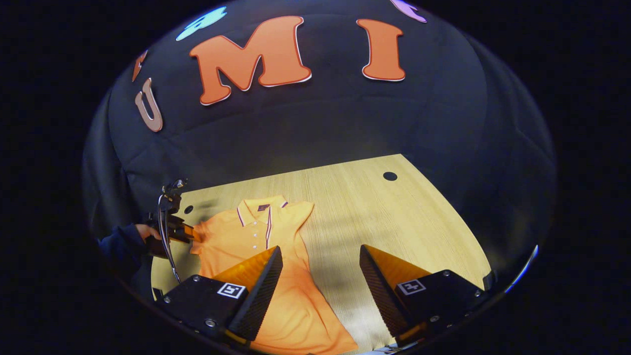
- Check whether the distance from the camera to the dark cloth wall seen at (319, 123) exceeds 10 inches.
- Yes.
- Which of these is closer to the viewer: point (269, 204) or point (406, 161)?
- Point (269, 204), by the look of it.
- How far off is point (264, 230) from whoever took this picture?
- Around 16.2 inches.
